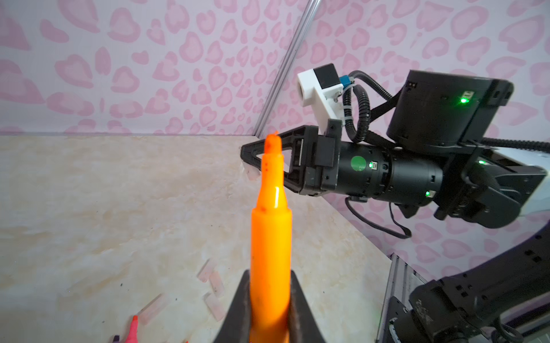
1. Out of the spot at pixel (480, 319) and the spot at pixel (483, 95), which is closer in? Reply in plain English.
Out of the spot at pixel (480, 319) and the spot at pixel (483, 95), closest to the camera is the spot at pixel (483, 95).
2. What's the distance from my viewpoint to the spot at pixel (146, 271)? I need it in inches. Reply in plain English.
The camera sees the spot at pixel (146, 271) at a depth of 11.8 inches.
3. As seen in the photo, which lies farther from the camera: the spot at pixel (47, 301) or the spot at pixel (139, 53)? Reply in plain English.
Measured from the camera, the farther of the spot at pixel (47, 301) and the spot at pixel (139, 53) is the spot at pixel (139, 53).
